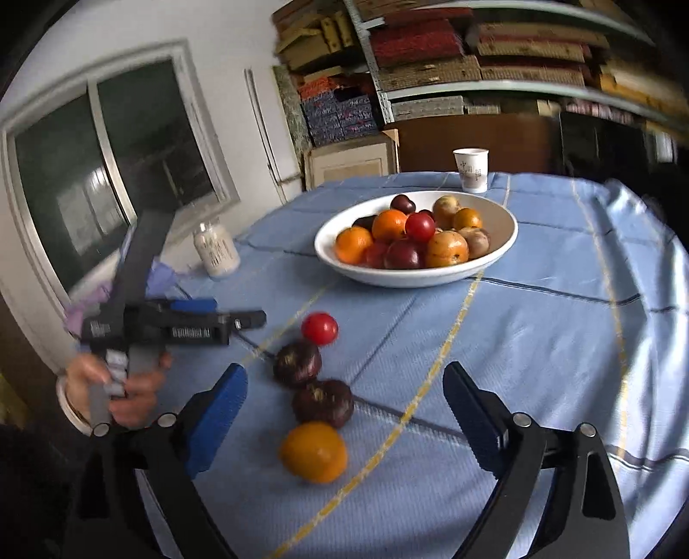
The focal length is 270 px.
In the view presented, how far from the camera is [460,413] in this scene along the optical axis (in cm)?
8.8

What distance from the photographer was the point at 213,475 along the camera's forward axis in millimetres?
139

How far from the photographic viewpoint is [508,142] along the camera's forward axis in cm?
92.7

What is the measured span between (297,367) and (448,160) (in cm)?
133.3

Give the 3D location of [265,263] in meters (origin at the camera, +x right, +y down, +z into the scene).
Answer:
(-0.132, -0.049, 0.419)

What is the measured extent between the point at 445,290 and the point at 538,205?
0.302 meters

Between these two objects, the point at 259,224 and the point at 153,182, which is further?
the point at 153,182

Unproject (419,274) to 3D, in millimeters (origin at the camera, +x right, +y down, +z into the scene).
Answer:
(62, -16, 220)

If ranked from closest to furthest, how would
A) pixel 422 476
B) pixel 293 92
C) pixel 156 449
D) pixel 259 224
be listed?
pixel 156 449 → pixel 422 476 → pixel 259 224 → pixel 293 92

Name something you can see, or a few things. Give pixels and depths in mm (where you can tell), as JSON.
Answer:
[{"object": "window", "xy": [108, 172]}, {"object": "red tomato", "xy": [320, 328], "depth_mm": 221}, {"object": "pale drink can", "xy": [216, 250], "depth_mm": 397}, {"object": "paper cup", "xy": [472, 170], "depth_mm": 431}, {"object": "white bowl", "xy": [414, 280], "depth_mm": 228}, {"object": "orange fruit", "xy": [313, 452], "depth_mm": 124}]

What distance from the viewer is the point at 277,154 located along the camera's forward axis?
1482 mm

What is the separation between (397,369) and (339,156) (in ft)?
4.983

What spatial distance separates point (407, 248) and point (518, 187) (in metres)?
0.398

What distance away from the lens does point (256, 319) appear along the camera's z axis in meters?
0.228

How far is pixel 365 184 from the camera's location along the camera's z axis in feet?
2.188

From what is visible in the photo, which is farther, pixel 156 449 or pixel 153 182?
pixel 153 182

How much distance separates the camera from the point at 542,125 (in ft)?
2.518

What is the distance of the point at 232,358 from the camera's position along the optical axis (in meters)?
0.249
